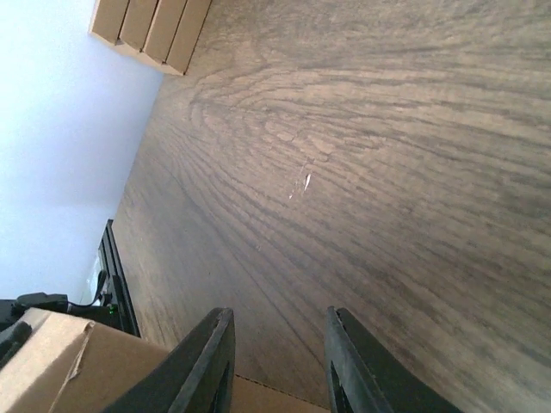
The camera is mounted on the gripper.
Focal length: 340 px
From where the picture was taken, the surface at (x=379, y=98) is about 19.3 cm away.
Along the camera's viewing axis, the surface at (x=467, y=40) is 15.7 cm out.
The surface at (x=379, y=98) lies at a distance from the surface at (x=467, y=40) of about 5.0 cm.
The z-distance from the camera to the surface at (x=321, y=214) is 20.8 cm.
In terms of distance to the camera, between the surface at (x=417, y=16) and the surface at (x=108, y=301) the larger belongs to the surface at (x=108, y=301).
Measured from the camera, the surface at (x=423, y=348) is 14.1 cm away.
